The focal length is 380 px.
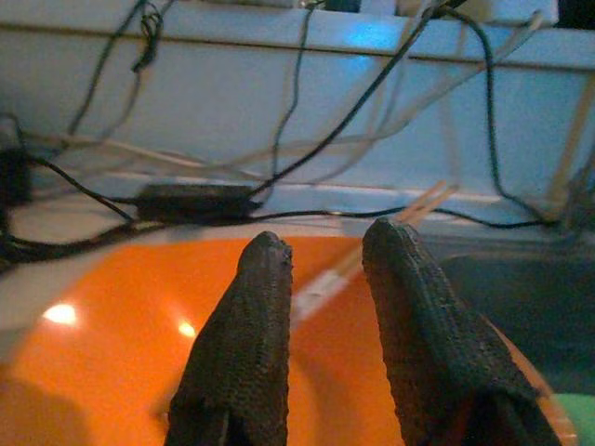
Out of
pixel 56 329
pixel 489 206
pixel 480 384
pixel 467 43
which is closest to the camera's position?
pixel 480 384

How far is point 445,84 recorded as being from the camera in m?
0.429

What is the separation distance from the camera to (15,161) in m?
0.421

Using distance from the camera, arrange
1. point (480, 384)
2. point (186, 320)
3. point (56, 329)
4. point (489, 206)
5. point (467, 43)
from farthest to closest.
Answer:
point (489, 206)
point (467, 43)
point (186, 320)
point (56, 329)
point (480, 384)

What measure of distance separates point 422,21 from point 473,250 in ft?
0.834

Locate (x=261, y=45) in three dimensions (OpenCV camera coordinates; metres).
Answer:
(-0.043, -0.201, 0.408)

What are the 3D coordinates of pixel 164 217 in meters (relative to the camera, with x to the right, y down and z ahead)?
(-0.153, -0.011, 0.418)

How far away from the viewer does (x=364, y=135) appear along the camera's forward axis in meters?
0.454

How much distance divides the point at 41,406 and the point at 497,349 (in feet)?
0.520

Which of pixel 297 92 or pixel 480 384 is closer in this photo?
pixel 480 384

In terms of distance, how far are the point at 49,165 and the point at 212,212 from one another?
0.203 metres

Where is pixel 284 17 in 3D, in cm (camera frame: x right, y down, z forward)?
(-1.8, -22.4, 39.4)

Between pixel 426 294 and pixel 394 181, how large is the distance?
0.430 metres

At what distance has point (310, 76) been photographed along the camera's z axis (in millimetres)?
424

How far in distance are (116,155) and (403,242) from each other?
0.456 meters

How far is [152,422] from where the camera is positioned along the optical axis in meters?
0.171

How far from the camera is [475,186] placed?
47.6 centimetres

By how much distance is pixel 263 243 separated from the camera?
0.095 m

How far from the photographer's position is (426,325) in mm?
65

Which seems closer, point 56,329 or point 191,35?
point 56,329

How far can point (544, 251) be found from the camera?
439mm

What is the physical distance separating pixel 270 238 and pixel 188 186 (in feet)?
1.244

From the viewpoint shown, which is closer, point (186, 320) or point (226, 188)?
point (186, 320)
